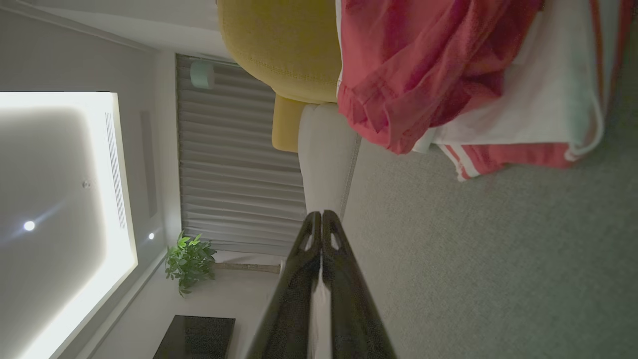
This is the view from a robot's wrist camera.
Question: What's the depth of the garment @ (448, 75) in this frame? Answer in centimeters. Answer in JSON.
Answer: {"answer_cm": 11.2}

